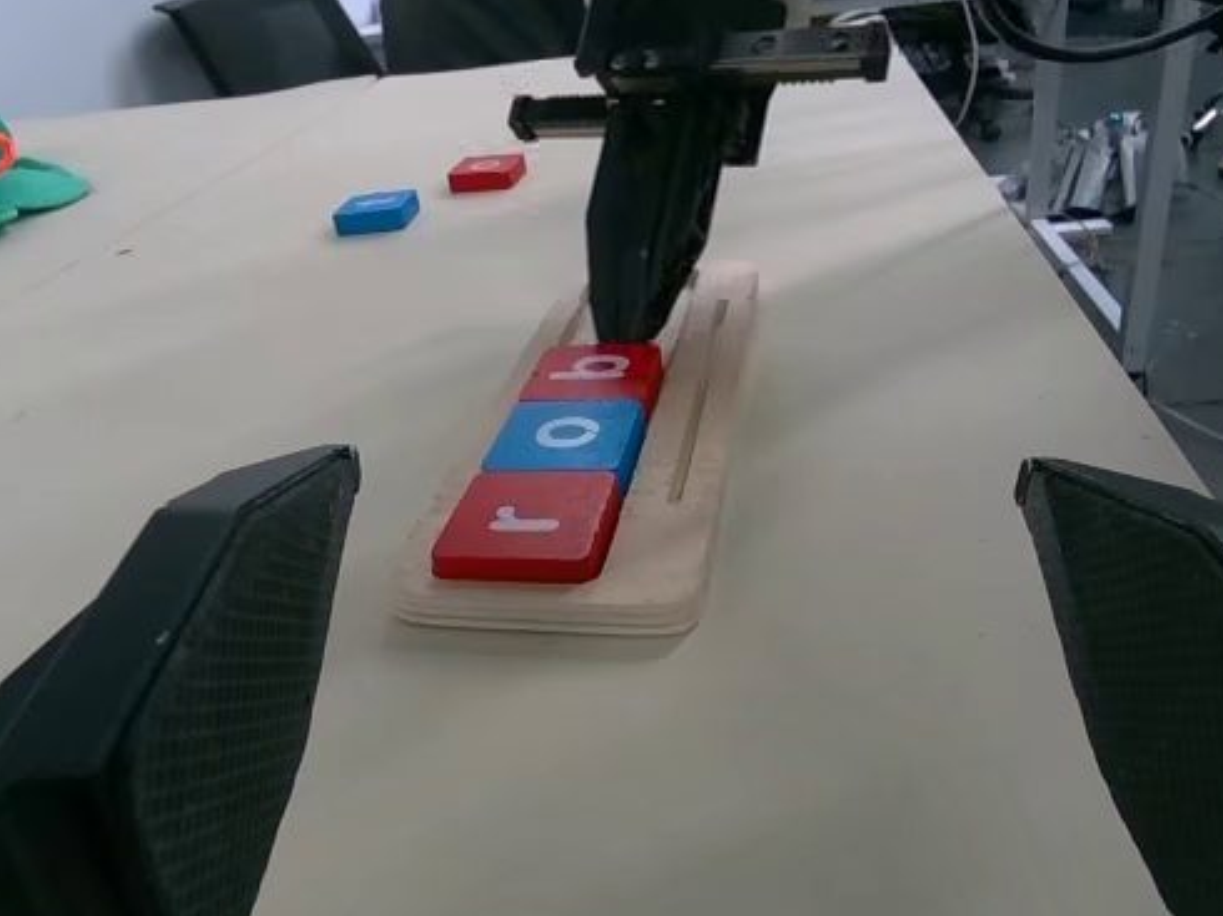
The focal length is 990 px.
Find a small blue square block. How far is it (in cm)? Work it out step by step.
Position in the image: (545, 438)
Edges: (502, 428), (641, 445)
Size in the image = √((641 − 502)² + (445 − 428)²) = 140 px
Actual size ≈ 3.1 cm
Distance from the camera = focal length × actual size / size in the image = 990 × 3.1 / 140 = 21.9 cm
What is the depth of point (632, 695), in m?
0.17
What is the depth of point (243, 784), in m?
0.07
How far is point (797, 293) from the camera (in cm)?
29.5
